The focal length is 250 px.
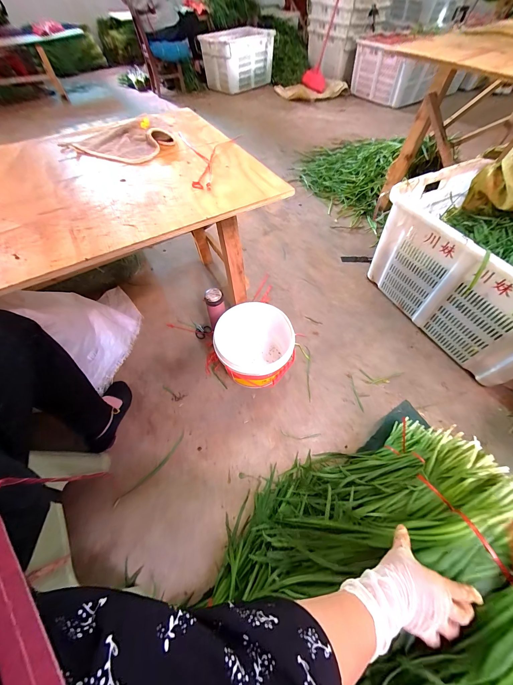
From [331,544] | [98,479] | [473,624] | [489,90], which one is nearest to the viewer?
[473,624]

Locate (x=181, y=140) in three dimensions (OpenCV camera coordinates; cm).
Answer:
(-20.1, -53.8, 66.3)

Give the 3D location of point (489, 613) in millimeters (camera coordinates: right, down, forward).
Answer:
(314, 365, 335)

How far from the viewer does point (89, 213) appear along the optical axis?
48.0 cm

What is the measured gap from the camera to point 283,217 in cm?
133.9

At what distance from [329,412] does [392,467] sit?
0.779 ft

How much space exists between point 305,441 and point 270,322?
39.0 cm

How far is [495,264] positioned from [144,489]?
1.100m

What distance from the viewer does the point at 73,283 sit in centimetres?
96.9

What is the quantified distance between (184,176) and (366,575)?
30.06 inches

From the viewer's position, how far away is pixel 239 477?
2.249 ft

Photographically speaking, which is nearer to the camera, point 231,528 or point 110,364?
point 231,528

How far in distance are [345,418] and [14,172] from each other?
1058 millimetres

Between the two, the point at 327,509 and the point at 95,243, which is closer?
the point at 95,243

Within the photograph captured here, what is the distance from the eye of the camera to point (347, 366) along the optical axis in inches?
34.52

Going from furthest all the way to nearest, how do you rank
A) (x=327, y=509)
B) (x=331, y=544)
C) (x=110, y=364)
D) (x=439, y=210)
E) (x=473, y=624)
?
1. (x=439, y=210)
2. (x=110, y=364)
3. (x=327, y=509)
4. (x=331, y=544)
5. (x=473, y=624)

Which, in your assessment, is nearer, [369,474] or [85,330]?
[369,474]

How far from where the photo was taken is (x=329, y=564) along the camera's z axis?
1.450 feet

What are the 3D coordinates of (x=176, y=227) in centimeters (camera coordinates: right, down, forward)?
(-14.5, -20.7, 44.7)

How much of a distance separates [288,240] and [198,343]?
0.717 metres

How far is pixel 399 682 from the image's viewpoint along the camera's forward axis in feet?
1.087

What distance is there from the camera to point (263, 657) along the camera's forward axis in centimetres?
19.3

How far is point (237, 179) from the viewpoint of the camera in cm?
55.5
